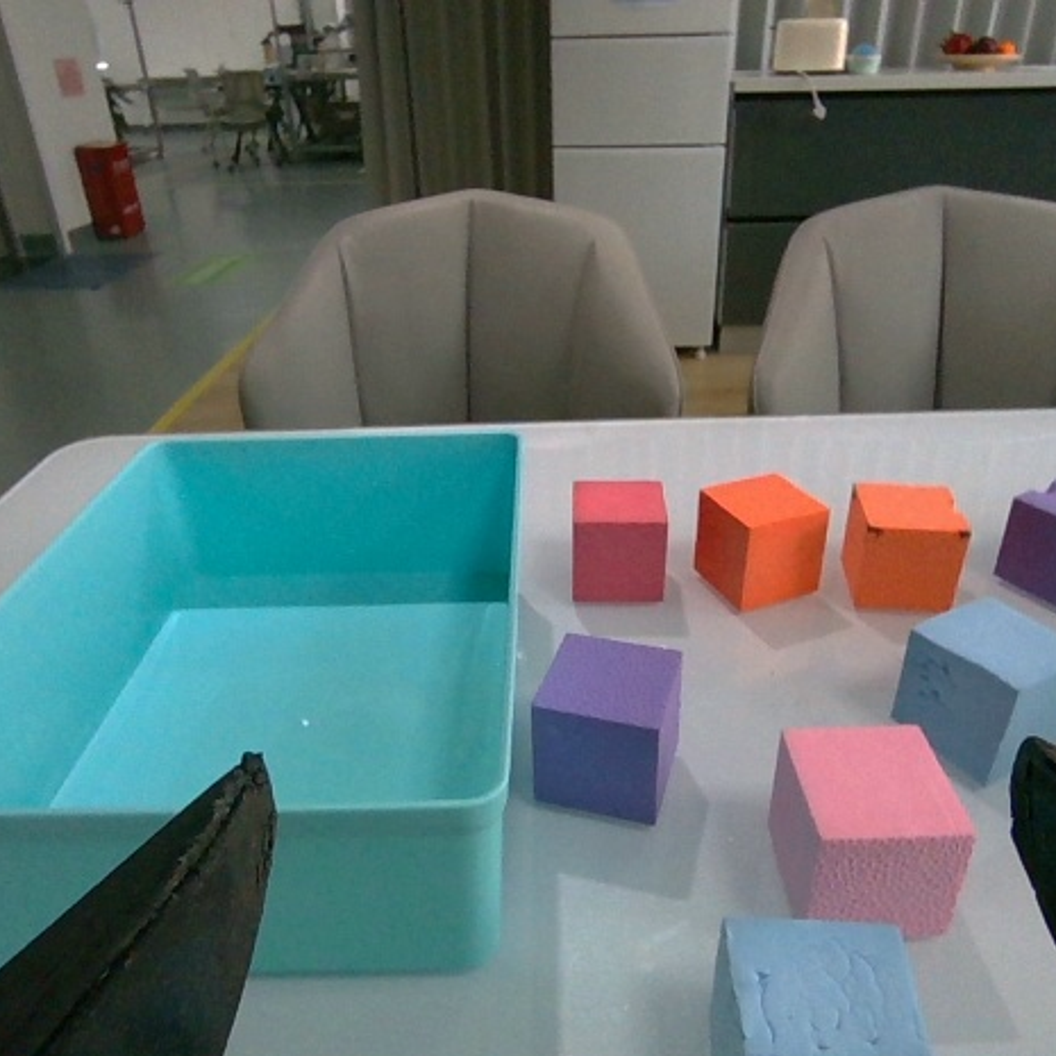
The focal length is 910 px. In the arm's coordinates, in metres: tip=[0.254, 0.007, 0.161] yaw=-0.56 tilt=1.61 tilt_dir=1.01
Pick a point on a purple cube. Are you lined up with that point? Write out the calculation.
Purple cube: at (609, 698)
Going straight down, the gripper lands: below the image
Error right in the image: about 0.028 m
Error up in the image: about 0.249 m
Image right, in the arm's axes = (cos(yaw), sin(yaw)) = (cos(-0.56), sin(-0.56)) = (0.847, -0.531)
Image up, in the arm's axes = (-sin(yaw), cos(yaw)) = (0.531, 0.847)
Move = error right * image right + error up * image up = 0.028 * (0.847, -0.531) + 0.249 * (0.531, 0.847) = (0.156, 0.196) m
Goal = tip + move = (0.254, 0.007) + (0.156, 0.196) = (0.410, 0.203) m
Distance to move = sqrt(0.156^2 + 0.196^2) = 0.251 m
Lined up (within 0.02 m)? 0.251 >= 0.02, so no
